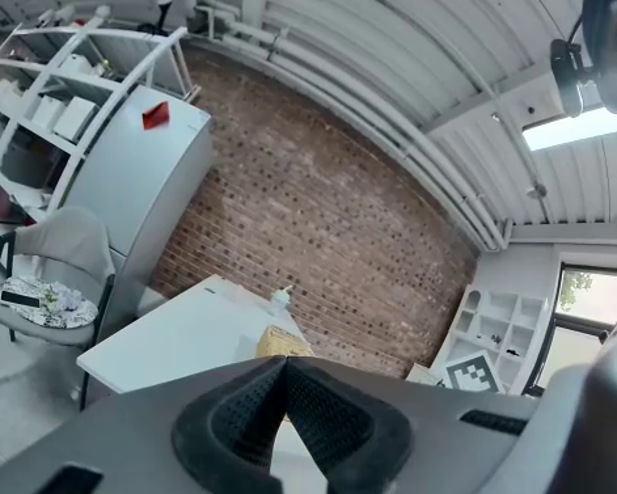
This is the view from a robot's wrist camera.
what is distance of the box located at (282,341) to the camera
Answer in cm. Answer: Its depth is about 51.2 cm.
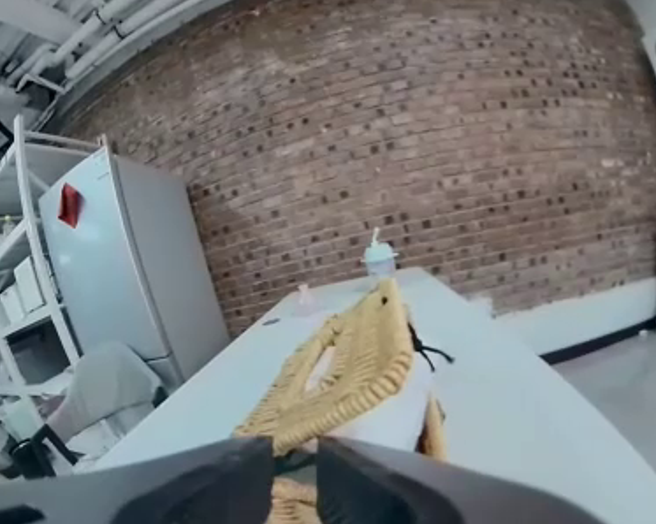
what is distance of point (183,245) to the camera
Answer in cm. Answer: Its depth is about 119.4 cm.
